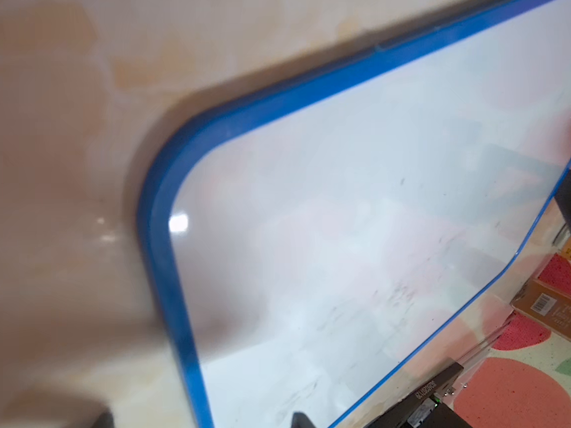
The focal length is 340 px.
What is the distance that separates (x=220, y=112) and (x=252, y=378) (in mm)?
97

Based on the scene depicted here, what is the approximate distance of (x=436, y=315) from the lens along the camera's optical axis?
0.917 ft

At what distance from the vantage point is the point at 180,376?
0.10 metres

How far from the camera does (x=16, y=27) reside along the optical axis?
38 mm

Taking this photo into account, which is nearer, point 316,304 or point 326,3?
point 326,3

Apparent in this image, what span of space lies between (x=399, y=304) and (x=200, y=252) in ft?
0.48

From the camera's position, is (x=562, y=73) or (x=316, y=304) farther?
(x=562, y=73)

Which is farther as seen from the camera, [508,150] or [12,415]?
[508,150]

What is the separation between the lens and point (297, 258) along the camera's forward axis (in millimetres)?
103

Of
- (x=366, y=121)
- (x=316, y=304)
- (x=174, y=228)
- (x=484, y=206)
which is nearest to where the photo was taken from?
(x=174, y=228)

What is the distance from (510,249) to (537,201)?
43 mm

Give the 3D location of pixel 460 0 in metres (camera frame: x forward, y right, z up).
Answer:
(0.097, 0.040, 0.048)

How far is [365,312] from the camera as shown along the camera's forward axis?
16.2 cm

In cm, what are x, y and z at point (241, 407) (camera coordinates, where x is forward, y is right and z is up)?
(12.9, -1.8, -7.2)

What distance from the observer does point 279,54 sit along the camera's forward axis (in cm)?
6.6

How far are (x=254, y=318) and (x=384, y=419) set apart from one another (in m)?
0.31

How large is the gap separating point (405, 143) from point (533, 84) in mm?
75

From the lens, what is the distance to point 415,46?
91mm

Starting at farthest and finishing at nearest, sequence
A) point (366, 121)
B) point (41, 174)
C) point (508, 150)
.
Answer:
point (508, 150) → point (366, 121) → point (41, 174)

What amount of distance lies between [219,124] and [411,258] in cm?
12.5

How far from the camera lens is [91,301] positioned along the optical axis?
6.3cm

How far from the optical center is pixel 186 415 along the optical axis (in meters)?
0.11

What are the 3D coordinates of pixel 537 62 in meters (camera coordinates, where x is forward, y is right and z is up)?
(0.144, 0.084, 0.048)
